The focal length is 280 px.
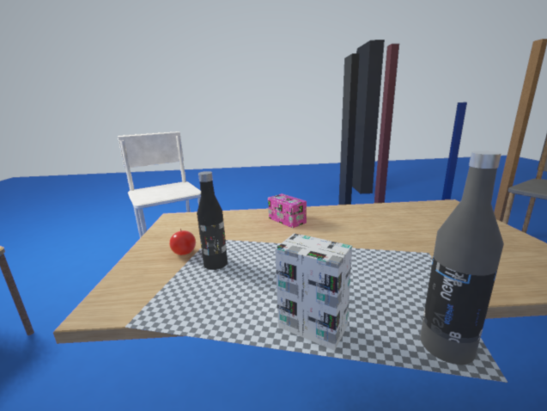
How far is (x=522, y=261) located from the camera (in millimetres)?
670

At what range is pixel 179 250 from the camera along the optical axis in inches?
28.82

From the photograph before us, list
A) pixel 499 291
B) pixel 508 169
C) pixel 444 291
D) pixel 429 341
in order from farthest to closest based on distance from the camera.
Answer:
1. pixel 508 169
2. pixel 499 291
3. pixel 429 341
4. pixel 444 291

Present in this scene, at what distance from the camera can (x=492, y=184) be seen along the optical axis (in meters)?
0.35

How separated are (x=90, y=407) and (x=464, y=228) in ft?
4.33

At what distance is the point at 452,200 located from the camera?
1095 mm

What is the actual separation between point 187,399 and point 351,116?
6.171ft

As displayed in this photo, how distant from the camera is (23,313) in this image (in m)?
1.34

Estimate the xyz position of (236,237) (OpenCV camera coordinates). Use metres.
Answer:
(-0.111, 0.097, 0.852)

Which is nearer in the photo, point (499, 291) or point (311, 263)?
point (311, 263)

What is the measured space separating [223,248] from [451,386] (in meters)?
1.03

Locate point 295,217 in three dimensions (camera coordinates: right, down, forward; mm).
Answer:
(70, 40, 899)

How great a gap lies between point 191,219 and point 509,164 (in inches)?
83.97

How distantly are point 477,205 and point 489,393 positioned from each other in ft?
3.53

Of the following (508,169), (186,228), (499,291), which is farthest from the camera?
(508,169)

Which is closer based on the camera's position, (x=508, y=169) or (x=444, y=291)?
(x=444, y=291)

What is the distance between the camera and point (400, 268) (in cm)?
66.0

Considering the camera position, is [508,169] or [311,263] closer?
[311,263]

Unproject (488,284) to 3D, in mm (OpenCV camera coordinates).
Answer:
(280, 103, 372)

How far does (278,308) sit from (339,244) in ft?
0.50

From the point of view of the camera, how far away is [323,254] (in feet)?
1.38

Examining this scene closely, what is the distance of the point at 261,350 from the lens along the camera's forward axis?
1240 millimetres

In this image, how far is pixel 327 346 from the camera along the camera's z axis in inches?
17.75
